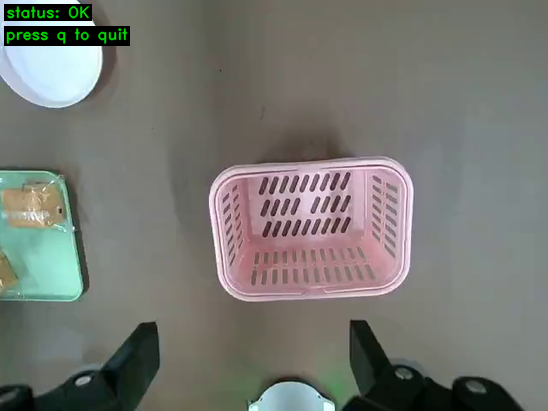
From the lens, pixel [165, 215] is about 617 mm away.
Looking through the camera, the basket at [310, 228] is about 614 mm away.
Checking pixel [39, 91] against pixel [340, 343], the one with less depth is pixel [39, 91].
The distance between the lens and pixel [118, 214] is 620 mm.
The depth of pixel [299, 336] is 677 mm.
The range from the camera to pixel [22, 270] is 657 mm.
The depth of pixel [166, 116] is 567 mm.
